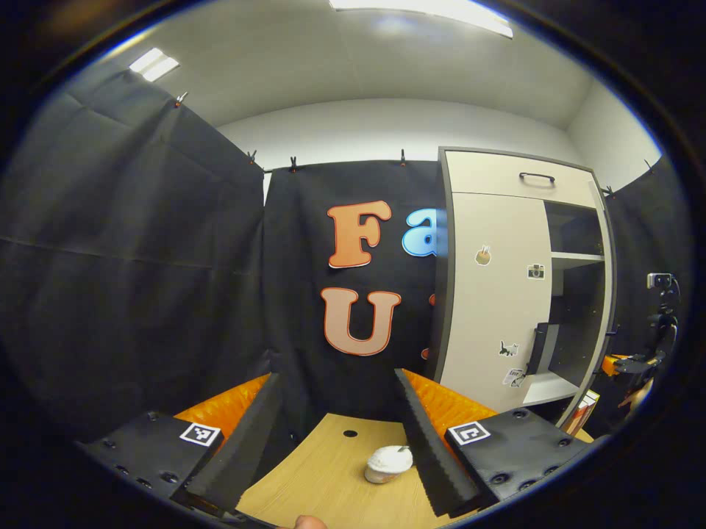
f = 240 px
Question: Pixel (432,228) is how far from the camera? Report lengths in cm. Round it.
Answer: Roughly 100 cm

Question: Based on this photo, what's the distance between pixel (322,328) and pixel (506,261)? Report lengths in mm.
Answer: Roughly 865 mm

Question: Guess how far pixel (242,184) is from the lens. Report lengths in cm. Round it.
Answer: Roughly 93 cm

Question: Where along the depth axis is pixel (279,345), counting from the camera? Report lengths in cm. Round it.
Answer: Roughly 104 cm

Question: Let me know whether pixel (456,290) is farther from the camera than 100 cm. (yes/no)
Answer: No

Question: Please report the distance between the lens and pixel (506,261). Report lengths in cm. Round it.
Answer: Roughly 45 cm

